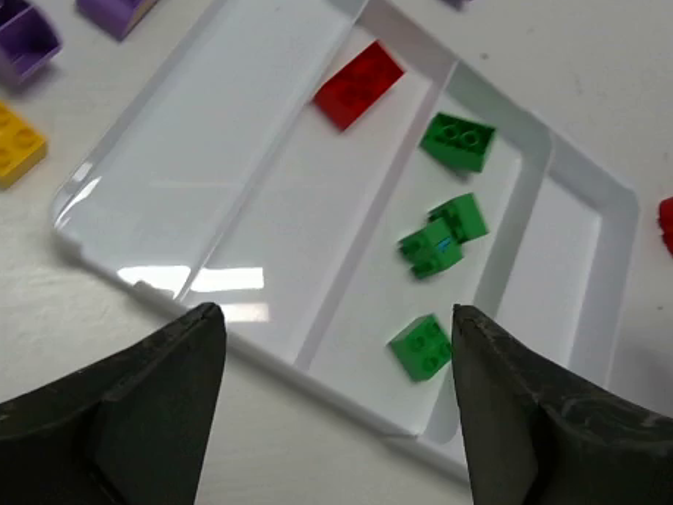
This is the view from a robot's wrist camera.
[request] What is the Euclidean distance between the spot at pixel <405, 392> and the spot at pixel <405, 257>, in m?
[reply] 0.093 metres
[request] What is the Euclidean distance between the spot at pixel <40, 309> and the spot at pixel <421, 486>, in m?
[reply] 0.250 metres
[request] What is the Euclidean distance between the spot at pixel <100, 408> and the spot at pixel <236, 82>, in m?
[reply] 0.348 metres
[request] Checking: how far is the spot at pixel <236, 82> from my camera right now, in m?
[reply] 0.399 metres
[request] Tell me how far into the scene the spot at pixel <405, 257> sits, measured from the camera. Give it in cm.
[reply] 40.5 centimetres
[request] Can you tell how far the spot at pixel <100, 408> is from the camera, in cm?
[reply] 8.2 centimetres
